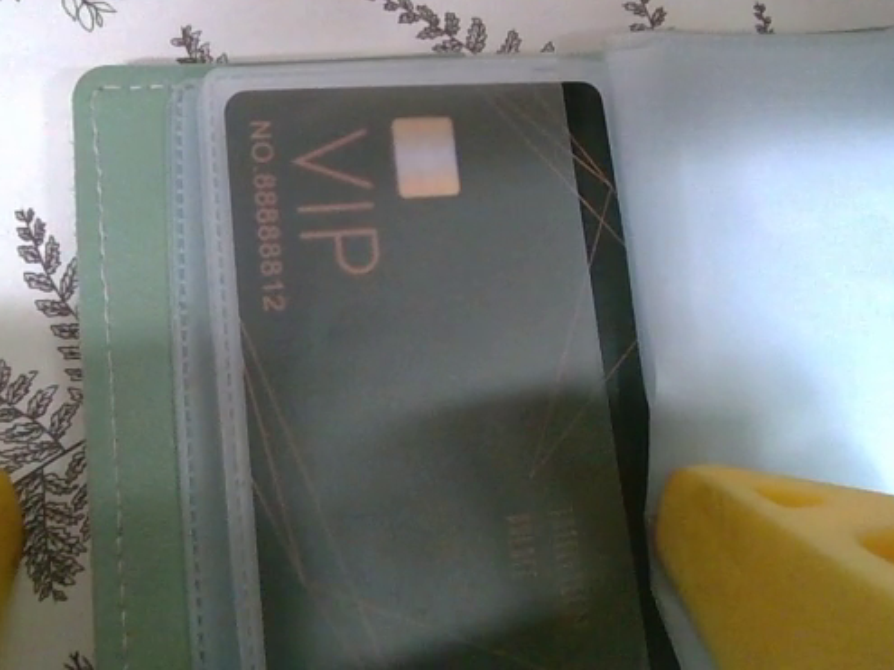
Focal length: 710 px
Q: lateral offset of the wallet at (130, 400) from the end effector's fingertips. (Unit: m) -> 0.031 to the left
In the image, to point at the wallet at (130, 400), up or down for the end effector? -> up
